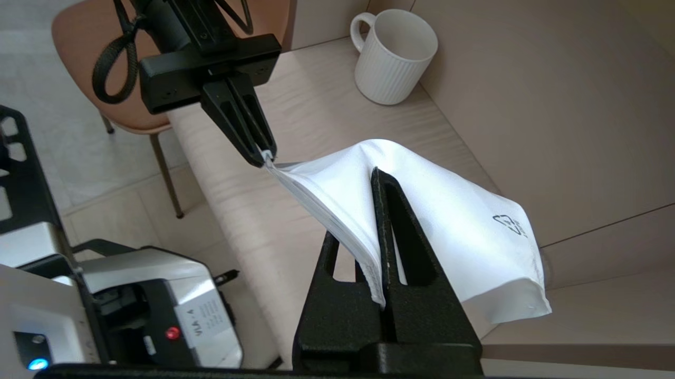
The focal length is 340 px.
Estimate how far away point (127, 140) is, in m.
1.328
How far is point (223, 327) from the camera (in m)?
0.828
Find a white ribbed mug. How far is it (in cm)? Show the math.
Pixel: (393, 57)
Opposite edges: (357, 60), (436, 52)
Size in pixels = √((436 − 357)² + (60 − 52)²) = 79 px
Actual size ≈ 10.7 cm
Depth = focal length × actual size / size in pixels = 340 × 10.7 / 79 = 46.1 cm
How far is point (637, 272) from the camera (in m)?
0.322
